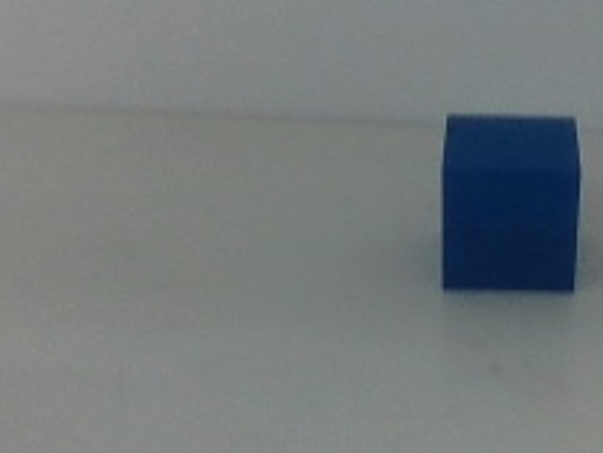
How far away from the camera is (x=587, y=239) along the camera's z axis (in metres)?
0.532

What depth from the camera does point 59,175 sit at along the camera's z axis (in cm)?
60.8

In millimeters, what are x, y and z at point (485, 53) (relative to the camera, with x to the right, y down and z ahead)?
(89, -83, 635)

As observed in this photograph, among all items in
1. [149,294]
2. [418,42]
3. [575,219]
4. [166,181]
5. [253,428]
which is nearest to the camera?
[253,428]

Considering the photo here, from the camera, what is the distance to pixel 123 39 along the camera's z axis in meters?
0.665

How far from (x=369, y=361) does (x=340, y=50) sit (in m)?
0.233

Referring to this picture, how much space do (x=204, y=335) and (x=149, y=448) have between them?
0.071 metres

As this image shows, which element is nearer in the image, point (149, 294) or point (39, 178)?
point (149, 294)

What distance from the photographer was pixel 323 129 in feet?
2.135

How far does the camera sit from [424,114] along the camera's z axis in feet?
2.143

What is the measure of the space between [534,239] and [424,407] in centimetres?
9.0

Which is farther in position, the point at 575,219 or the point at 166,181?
the point at 166,181

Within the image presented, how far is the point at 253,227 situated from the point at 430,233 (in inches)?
2.91

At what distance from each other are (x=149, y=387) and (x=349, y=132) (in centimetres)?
23.7

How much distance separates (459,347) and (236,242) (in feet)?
0.396

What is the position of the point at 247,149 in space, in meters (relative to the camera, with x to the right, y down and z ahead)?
(-0.025, -0.036, 0.630)

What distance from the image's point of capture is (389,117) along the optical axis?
657mm

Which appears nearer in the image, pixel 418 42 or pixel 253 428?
pixel 253 428

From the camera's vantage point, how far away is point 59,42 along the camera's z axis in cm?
67.1

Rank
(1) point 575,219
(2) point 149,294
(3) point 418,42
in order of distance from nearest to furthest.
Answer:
(1) point 575,219, (2) point 149,294, (3) point 418,42

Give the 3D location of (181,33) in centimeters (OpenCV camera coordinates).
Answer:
(-5.7, -9.2, 65.8)

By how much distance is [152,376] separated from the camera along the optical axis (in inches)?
17.80

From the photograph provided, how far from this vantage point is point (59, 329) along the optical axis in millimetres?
482
